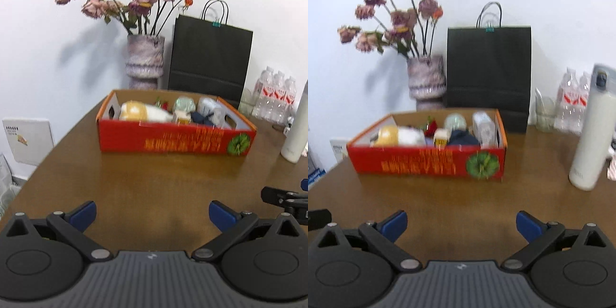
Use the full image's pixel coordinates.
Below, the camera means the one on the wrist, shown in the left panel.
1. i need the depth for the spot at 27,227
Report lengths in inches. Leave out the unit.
2.5
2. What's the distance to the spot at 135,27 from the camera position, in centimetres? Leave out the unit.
42.9
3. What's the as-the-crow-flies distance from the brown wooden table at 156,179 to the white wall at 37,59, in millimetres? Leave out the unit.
778
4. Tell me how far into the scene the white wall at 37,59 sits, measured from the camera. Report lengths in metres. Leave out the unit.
0.593
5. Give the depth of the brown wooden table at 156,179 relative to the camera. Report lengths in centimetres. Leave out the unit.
28.3
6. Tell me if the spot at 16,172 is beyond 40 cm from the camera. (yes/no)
Yes.
